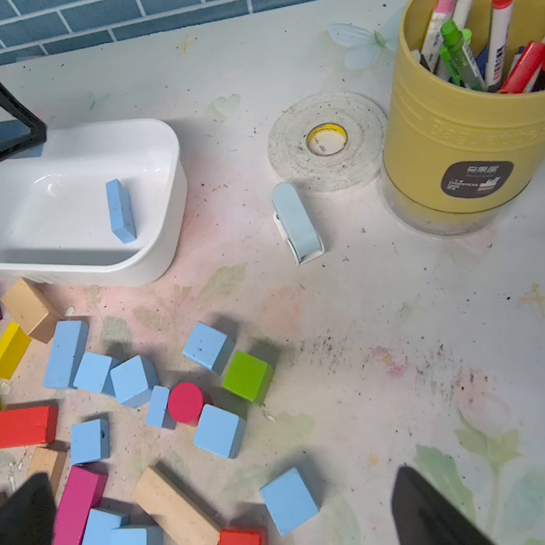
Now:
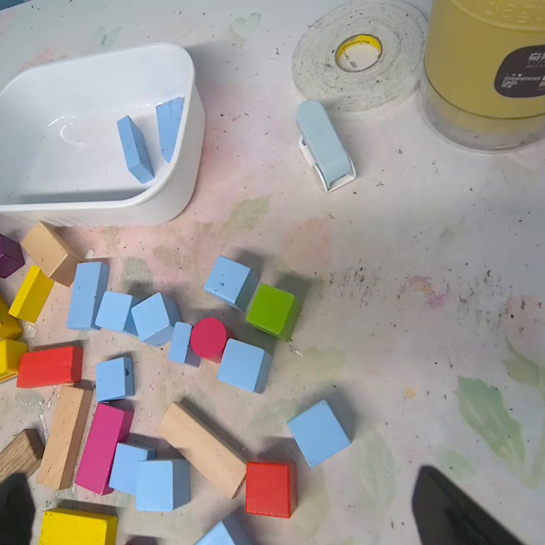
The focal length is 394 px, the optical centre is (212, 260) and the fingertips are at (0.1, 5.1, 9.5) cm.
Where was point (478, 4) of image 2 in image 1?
[424, 125]
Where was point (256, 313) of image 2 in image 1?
[231, 379]
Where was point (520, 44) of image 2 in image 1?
[459, 158]
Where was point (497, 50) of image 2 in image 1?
[442, 161]
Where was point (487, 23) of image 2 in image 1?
[433, 140]
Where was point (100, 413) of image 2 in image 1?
[74, 476]
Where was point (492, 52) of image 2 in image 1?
[438, 162]
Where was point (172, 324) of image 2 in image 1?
[150, 388]
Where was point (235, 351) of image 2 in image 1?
[211, 416]
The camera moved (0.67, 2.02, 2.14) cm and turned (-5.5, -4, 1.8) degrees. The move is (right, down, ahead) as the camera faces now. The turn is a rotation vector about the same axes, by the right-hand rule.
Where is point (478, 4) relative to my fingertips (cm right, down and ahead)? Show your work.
In image 1: (424, 125)
Lens distortion: small, but non-square pixels can throw off triangulation
Estimated depth ~ 21.7 cm
Right of the camera ~ 14.6 cm
Down from the camera ~ -13.2 cm
From the fingertips = (right, down, depth) - fingertips = (14.6, -13.2, 21.7) - (0.1, 5.1, 9.5) = (14.5, -18.3, 12.2) cm
Between the fingers? no
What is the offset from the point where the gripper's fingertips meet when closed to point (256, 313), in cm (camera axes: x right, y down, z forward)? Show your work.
In image 1: (231, 379)
Lens distortion: small, but non-square pixels can throw off triangulation
Estimated depth ~ 29.5 cm
Right of the camera ~ 3.3 cm
Down from the camera ~ 3.6 cm
From the fingertips = (right, down, depth) - fingertips = (3.3, 3.6, 29.5) - (0.1, 5.1, 9.5) = (3.2, -1.5, 20.0) cm
Between the fingers? no
